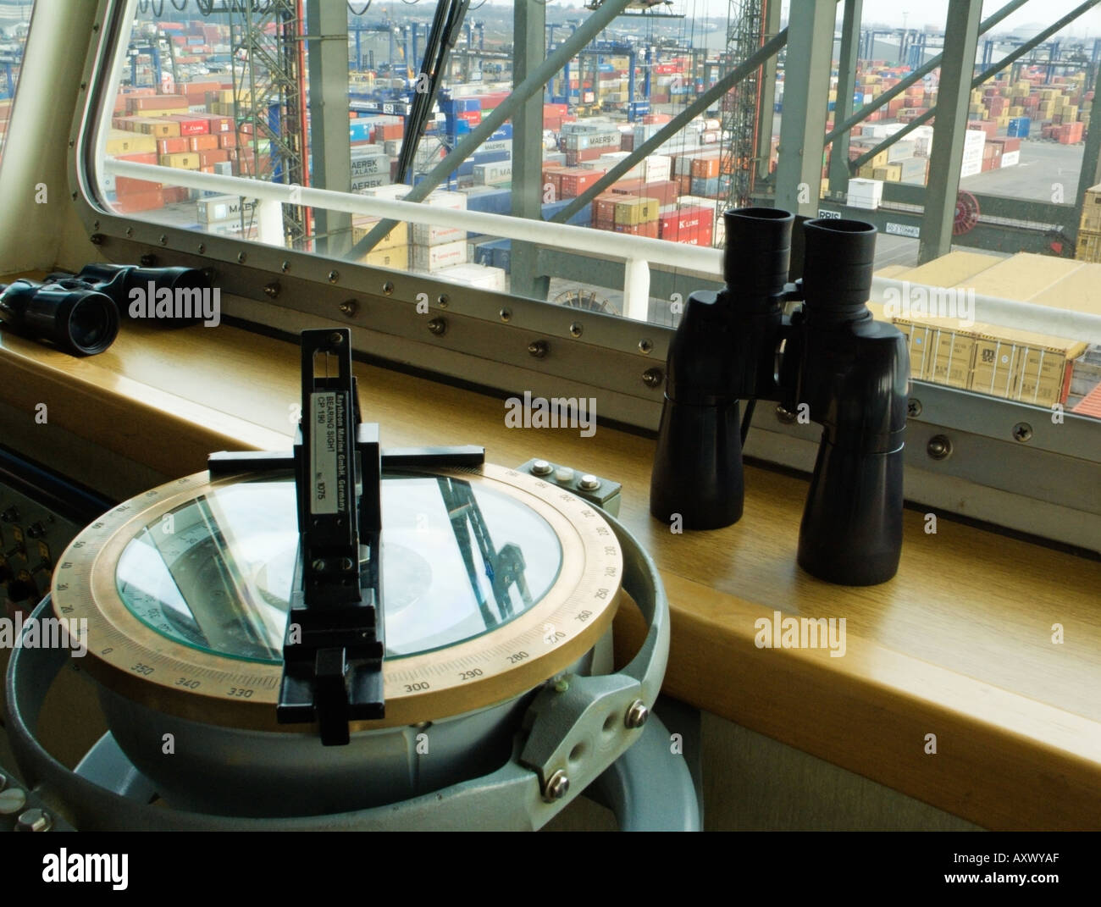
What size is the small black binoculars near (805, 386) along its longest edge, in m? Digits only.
0.189
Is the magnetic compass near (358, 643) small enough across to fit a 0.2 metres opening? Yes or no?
No.
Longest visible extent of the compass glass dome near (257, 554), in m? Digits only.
0.202
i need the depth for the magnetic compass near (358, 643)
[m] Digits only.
0.671
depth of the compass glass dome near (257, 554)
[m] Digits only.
0.754
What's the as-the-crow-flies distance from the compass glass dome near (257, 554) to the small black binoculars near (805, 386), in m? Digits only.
0.280
